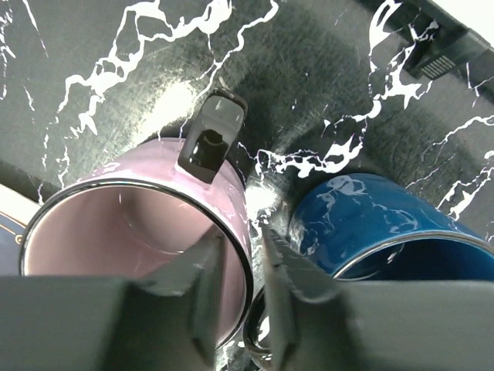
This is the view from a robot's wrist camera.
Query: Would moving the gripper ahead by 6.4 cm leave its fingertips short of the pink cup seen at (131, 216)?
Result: no
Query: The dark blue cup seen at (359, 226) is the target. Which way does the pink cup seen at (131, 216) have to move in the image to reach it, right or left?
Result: right
